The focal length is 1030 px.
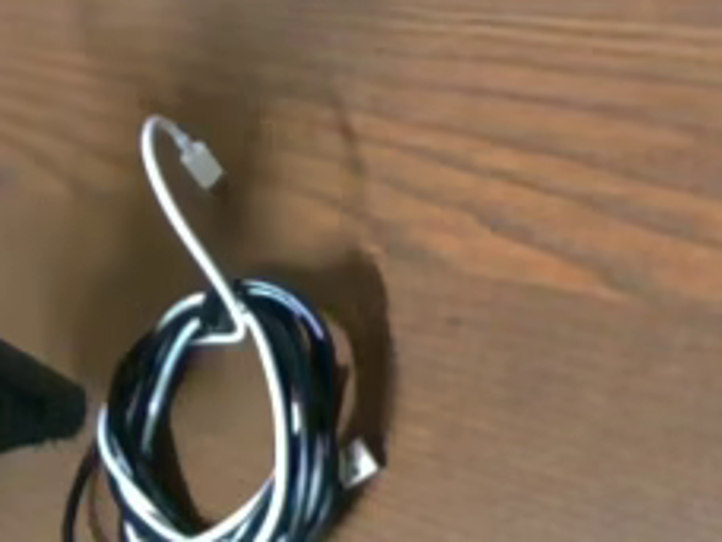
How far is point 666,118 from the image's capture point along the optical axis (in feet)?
0.984

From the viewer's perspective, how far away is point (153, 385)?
372 mm

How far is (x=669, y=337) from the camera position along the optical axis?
0.905 ft

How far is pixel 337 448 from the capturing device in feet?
1.047

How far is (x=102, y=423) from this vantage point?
376 millimetres

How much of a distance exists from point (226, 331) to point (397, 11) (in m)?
0.133

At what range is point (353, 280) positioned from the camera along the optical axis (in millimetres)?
353

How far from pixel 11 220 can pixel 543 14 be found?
0.899 ft

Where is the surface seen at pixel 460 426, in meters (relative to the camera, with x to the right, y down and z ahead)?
(0.031, 0.047, 0.308)

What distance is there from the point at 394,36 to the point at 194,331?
0.423ft

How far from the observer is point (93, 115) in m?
0.482

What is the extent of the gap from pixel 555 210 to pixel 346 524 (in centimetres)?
11.7

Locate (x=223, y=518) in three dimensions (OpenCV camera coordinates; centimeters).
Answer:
(-4.5, 8.4, 35.3)

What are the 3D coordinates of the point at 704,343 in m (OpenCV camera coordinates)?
(0.093, 0.020, 0.269)

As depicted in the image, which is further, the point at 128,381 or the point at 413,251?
the point at 128,381

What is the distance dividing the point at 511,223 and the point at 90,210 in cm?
21.2

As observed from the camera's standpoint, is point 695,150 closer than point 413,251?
Yes

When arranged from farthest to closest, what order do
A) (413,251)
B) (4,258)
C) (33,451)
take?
1. (4,258)
2. (33,451)
3. (413,251)

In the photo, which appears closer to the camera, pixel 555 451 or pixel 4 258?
pixel 555 451

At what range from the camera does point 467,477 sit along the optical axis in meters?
0.300

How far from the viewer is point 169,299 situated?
1.337 ft

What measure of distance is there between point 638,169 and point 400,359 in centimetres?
9.6

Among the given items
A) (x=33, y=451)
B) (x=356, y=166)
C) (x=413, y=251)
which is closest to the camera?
(x=413, y=251)
